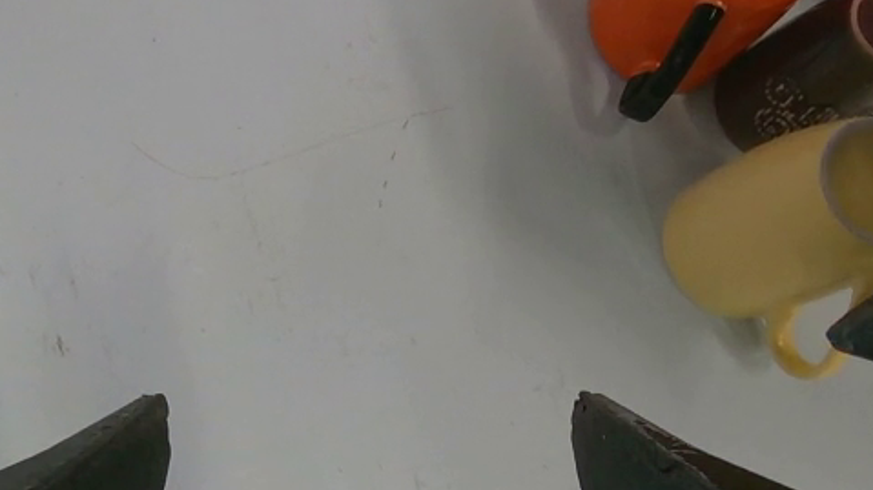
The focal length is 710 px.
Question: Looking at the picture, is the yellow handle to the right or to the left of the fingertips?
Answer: right

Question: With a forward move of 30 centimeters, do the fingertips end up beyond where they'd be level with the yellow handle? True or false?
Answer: true

